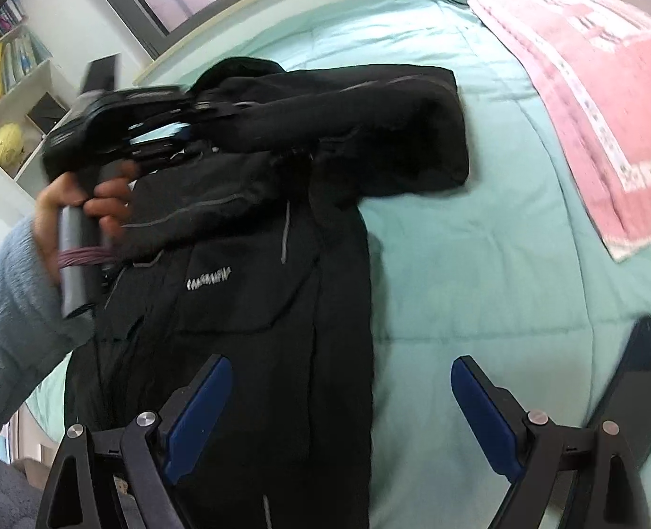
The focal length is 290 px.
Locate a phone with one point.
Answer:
(642,379)

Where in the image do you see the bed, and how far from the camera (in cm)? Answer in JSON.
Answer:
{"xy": [463, 256], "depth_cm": 22.4}

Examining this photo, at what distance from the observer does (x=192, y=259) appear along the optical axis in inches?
13.76

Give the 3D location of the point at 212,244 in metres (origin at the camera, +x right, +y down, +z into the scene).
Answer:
(-0.140, -0.026, 0.343)

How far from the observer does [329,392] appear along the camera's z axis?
0.566 ft

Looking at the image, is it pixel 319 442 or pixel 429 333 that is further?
pixel 429 333

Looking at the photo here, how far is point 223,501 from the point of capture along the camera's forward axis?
0.531 feet

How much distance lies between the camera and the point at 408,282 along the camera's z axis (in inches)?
9.17

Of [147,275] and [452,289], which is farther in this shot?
[147,275]

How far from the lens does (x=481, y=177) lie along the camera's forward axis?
24.6cm

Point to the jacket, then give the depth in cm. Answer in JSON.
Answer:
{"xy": [249, 265], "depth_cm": 28.2}

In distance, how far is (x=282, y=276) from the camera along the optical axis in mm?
246

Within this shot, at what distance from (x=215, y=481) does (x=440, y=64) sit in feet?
2.066

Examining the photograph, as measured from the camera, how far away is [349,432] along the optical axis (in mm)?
154

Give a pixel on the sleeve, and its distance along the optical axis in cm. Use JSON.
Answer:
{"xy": [344, 109], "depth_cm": 21.7}

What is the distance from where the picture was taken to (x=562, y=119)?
8.49 inches

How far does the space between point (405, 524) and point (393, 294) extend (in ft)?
0.604

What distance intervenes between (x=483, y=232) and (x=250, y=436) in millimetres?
250

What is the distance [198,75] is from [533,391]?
1264 mm

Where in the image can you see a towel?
[618,104]

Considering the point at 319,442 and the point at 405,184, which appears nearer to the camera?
the point at 319,442

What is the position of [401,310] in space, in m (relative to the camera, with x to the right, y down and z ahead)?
(0.060, 0.037, 0.224)
